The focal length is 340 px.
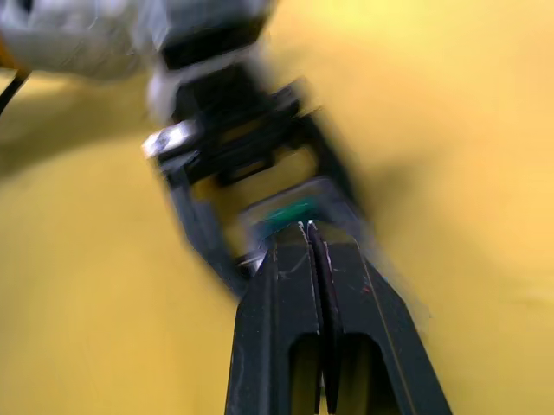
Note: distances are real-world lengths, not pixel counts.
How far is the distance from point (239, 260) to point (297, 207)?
0.033 m

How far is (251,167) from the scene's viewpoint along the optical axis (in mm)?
175

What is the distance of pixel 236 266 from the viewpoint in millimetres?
136

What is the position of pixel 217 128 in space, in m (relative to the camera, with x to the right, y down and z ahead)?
(-0.027, -0.034, 0.149)

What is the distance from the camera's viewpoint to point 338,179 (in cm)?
15.6

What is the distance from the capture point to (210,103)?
0.153 metres

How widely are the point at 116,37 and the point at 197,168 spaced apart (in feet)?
0.320

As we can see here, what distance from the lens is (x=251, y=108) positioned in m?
0.155

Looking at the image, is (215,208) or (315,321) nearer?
(315,321)

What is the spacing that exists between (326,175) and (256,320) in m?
0.107

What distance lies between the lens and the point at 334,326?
0.198 ft

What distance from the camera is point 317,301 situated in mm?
63

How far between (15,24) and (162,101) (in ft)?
0.290

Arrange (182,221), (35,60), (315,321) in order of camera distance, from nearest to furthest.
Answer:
(315,321) < (182,221) < (35,60)

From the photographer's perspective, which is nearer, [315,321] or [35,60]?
[315,321]

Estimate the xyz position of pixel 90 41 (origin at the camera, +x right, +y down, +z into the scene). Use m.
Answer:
(-0.103, -0.089, 0.183)

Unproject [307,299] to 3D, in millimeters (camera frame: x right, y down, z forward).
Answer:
(5, 17, 62)

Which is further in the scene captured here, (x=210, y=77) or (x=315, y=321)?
(x=210, y=77)

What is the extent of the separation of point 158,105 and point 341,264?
0.132 meters

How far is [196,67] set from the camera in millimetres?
153

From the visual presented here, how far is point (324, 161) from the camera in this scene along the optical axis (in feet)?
0.535

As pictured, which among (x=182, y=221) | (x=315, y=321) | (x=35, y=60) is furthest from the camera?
(x=35, y=60)

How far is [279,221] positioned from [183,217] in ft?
0.130
